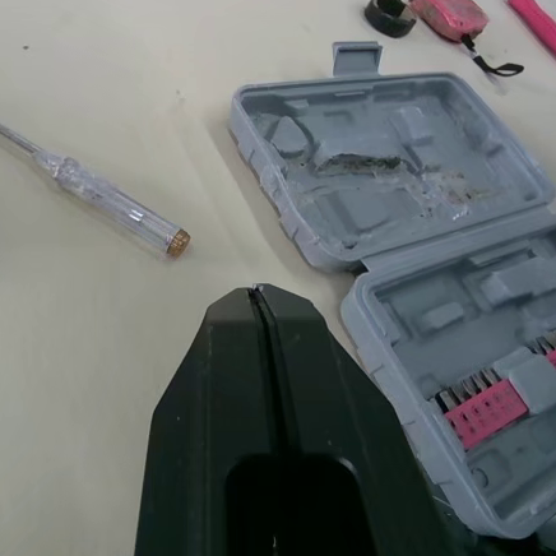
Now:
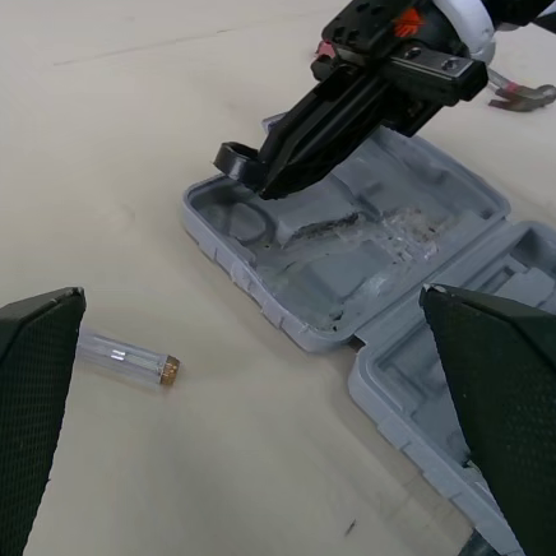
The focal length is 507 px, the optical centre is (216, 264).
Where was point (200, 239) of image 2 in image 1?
[241, 138]
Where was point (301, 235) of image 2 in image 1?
[338, 162]
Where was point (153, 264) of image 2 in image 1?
[190, 150]
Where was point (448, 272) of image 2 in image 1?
[470, 234]
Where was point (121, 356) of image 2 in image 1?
[138, 217]
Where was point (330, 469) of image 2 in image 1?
hidden
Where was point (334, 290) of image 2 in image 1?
[355, 221]
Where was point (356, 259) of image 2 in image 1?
[385, 200]
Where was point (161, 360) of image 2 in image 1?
[173, 230]
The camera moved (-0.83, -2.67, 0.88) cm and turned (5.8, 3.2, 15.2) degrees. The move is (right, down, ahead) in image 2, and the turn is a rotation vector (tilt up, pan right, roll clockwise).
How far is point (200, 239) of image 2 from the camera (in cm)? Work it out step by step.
In image 1: (241, 138)
Lens distortion: small
With the camera's turn undone = (241, 138) rotated by (-5.8, -3.2, -15.2) degrees = (186, 192)
Parallax in y = 192 − 239 = -47 px
Pixels from centre = 192 − 264 = -72 px
Depth = (focal length × move down − pixels from centre × move ahead) / parallax = (507 × (-2.67) − (-72) × 0.88) / (-47) = (-1353.69 − (-63.36)) / (-47) = -1290.33 / (-47) = 27.5 cm
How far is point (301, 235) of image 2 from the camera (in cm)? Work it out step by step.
In image 1: (338, 162)
Lens distortion: small
With the camera's turn undone = (338, 162) rotated by (-5.8, -3.2, -15.2) degrees = (283, 191)
Parallax in y = 191 − 235 = -44 px
Pixels from centre = 191 − 264 = -73 px
Depth = (focal length × move down − pixels from centre × move ahead) / parallax = (507 × (-2.67) − (-73) × 0.88) / (-44) = (-1353.69 − (-64.24)) / (-44) = -1289.45 / (-44) = 29.3 cm
